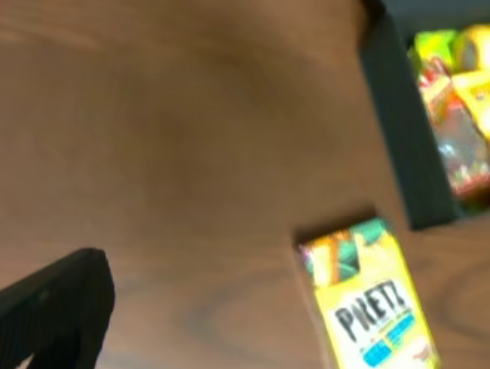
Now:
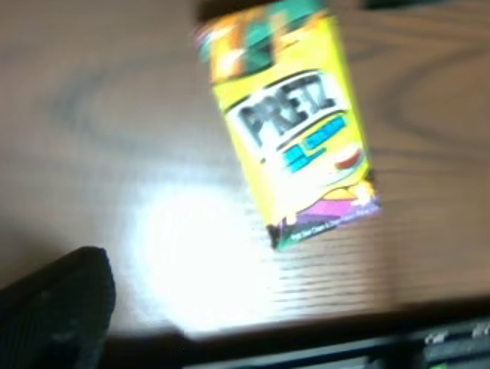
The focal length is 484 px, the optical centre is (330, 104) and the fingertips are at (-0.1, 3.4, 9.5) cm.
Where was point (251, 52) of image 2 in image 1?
[344, 263]
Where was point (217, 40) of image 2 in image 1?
[319, 254]
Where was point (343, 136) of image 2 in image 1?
[415, 330]
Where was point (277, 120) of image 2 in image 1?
[366, 318]
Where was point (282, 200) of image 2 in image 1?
out of view
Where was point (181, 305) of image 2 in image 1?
out of view
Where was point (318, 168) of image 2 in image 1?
[399, 359]
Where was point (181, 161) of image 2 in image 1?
[283, 365]
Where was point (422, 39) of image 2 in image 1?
[457, 254]
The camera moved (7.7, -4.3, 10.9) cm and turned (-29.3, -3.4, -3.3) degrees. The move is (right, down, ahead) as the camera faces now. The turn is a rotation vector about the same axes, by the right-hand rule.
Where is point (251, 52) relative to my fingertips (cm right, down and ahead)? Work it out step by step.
In image 1: (344, 263)
Lens distortion: small
With the camera's turn undone = (344, 263) rotated by (29.3, 3.4, 3.3) degrees = (371, 10)
Parallax in x = 371 − 251 = 120 px
Pixels from centre = 371 − 330 = 41 px
Depth = (focal length × move right − pixels from centre × move ahead) / parallax = (484 × 7.7 − 41 × 10.9) / 120 = (3726.8 − 446.9) / 120 = 3279.9 / 120 = 27.3 cm
Right of the camera = (x − centre x) × depth / focal length = (251 − 330) × 27.3 / 484 = -4.5 cm
Down from the camera = (y − centre y) × depth / focal length = (52 − 104) × 27.3 / 484 = -2.9 cm
From the fingertips = (right, down, depth) − fingertips = (-4.5, -2.9, 27.3) − (-0.1, 3.4, 9.5) = (-4.4, -6.3, 17.8) cm
If I closed now, would that point be between the fingertips? no
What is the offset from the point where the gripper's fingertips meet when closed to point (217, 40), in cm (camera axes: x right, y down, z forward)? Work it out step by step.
In image 1: (319, 254)
Lens distortion: small
With the camera's turn undone = (319, 254) rotated by (29.3, 3.4, 3.3) degrees = (347, 0)
Parallax in x = 347 − 217 = 130 px
Pixels from centre = 347 − 330 = 17 px
Depth = (focal length × move right − pixels from centre × move ahead) / parallax = (484 × 7.7 − 17 × 10.9) / 130 = (3726.8 − 185.3) / 130 = 3541.5 / 130 = 27.2 cm
Right of the camera = (x − centre x) × depth / focal length = (217 − 330) × 27.2 / 484 = -6.4 cm
Down from the camera = (y − centre y) × depth / focal length = (40 − 104) × 27.2 / 484 = -3.6 cm
From the fingertips = (right, down, depth) − fingertips = (-6.4, -3.6, 27.2) − (-0.1, 3.4, 9.5) = (-6.3, -7.0, 17.7) cm
If I closed now, would that point be between the fingertips? no
